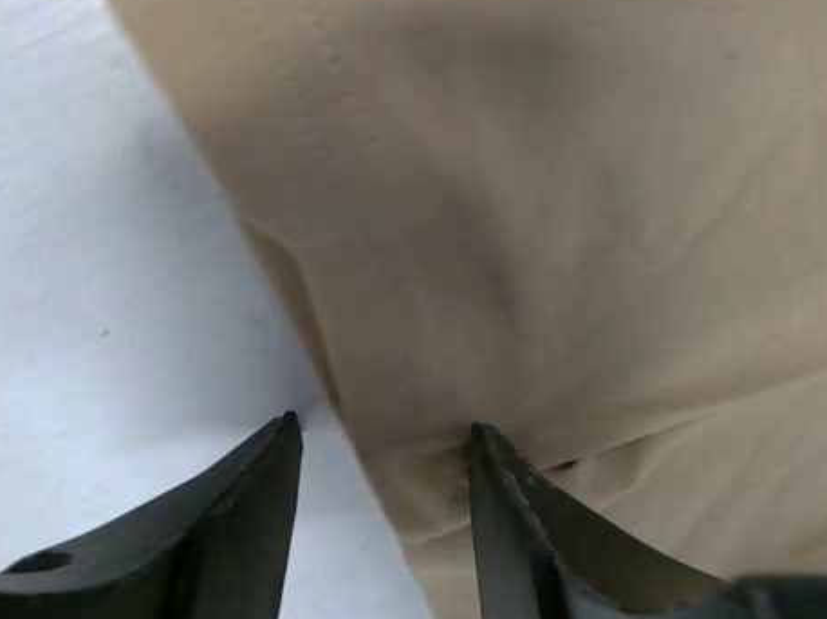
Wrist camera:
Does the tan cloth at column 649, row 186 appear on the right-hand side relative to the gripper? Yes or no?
Yes

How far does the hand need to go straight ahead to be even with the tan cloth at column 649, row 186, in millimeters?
28 mm

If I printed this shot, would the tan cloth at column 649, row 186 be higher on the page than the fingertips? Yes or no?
Yes

